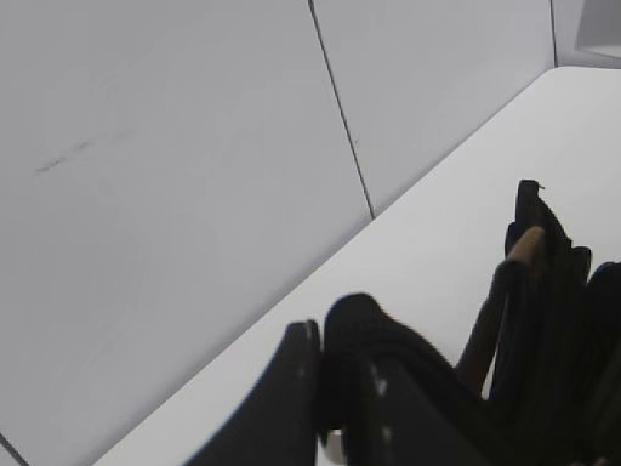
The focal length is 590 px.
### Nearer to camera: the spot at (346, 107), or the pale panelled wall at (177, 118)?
The pale panelled wall at (177, 118)

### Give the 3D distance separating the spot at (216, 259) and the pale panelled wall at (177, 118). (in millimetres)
125 mm

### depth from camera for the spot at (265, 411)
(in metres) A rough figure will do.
0.08 m

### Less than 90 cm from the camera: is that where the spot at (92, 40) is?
Yes

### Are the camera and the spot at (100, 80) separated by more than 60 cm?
No

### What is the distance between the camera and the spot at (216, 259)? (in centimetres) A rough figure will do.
51 cm

